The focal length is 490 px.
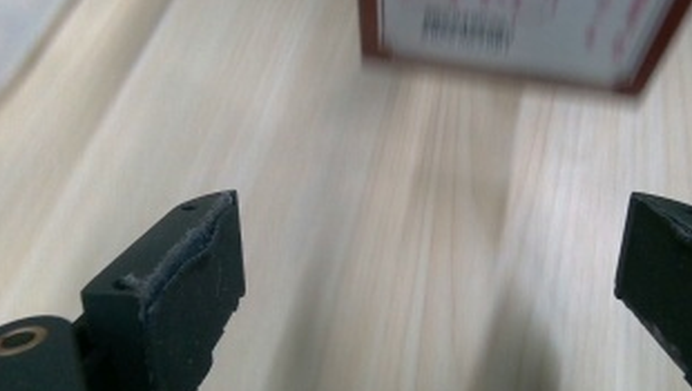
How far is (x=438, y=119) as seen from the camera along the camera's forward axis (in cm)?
14.9

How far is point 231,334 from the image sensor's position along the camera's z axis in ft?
0.41

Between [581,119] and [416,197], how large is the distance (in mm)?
60

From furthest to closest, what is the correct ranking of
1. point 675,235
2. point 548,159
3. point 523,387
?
point 548,159 > point 523,387 > point 675,235

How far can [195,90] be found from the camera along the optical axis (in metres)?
0.16

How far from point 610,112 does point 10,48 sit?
0.19m

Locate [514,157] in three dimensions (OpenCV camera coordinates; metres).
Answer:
(0.051, -0.011, 0.142)

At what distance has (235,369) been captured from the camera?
12.1 centimetres

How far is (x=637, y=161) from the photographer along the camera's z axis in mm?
140

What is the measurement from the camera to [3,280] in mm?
133

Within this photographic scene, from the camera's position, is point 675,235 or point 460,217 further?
point 460,217

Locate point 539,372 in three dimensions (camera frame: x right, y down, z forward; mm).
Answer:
(48, 44, 117)

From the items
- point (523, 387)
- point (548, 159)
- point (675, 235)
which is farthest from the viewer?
point (548, 159)

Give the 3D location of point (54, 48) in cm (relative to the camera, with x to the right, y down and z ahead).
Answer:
(-9.4, -4.8, 16.5)

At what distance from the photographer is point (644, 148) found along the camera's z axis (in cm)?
14.1

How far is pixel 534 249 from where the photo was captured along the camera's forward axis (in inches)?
5.12

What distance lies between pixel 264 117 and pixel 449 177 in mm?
59

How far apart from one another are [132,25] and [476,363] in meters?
0.15

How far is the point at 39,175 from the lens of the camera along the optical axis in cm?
14.5

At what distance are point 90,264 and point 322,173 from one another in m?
0.07

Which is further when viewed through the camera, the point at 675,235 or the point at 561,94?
the point at 561,94
